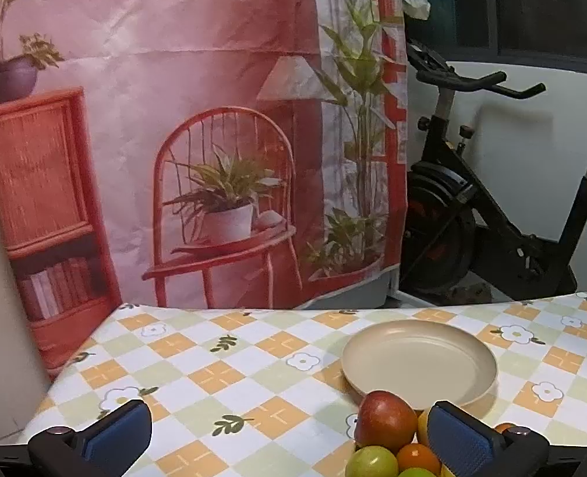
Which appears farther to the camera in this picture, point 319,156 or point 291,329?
point 319,156

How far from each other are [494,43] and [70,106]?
1.61 m

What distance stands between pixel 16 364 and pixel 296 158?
98.0 cm

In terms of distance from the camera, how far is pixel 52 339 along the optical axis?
2.669 ft

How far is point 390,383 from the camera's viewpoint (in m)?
0.49

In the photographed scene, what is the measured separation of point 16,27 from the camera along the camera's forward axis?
0.64 m

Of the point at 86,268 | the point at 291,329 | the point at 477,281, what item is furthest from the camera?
the point at 477,281

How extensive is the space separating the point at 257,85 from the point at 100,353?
74.1 centimetres

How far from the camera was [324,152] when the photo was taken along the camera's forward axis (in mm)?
1241

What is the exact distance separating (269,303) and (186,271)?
29.3cm

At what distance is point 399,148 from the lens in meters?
1.45

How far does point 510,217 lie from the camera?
5.193 feet

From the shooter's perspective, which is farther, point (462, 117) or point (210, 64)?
point (462, 117)

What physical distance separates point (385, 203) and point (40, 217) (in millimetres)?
1070

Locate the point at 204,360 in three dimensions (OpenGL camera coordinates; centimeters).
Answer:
(-12.1, -16.2, -56.3)

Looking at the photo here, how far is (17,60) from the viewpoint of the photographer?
661mm

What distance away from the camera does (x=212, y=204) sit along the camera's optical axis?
103.4 cm

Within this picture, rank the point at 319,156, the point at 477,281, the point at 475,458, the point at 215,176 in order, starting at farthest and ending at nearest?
the point at 477,281 > the point at 319,156 > the point at 215,176 > the point at 475,458

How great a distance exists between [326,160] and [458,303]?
80.8 cm

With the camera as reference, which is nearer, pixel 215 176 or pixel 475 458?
pixel 475 458

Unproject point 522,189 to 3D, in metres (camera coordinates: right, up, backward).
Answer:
(0.882, 0.215, -1.519)

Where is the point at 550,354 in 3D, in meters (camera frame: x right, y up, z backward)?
(0.367, -0.151, -0.524)

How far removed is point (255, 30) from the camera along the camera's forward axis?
39.25 inches
